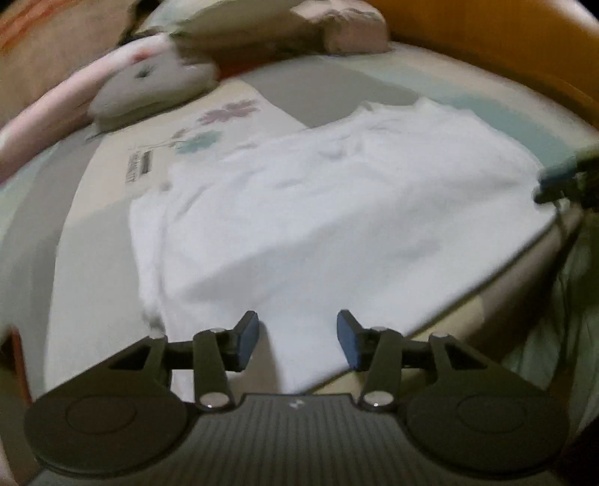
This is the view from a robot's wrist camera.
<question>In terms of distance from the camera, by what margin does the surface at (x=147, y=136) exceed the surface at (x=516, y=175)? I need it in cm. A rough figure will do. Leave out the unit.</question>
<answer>19</answer>
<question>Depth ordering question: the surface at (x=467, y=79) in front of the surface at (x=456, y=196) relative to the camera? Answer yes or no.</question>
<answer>No.</answer>
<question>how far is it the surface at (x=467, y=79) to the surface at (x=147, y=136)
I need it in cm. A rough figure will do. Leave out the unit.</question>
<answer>80</answer>
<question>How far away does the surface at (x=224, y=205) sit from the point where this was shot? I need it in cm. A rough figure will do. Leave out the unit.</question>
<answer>22</answer>
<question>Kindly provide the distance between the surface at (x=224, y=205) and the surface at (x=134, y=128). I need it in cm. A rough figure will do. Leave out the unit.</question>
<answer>44</answer>
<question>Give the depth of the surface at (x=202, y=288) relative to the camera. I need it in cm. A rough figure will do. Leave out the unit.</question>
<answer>16</answer>
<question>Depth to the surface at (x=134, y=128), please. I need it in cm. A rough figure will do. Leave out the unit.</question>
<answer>47</answer>
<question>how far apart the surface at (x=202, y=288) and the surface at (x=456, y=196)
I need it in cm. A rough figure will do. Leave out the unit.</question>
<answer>21</answer>
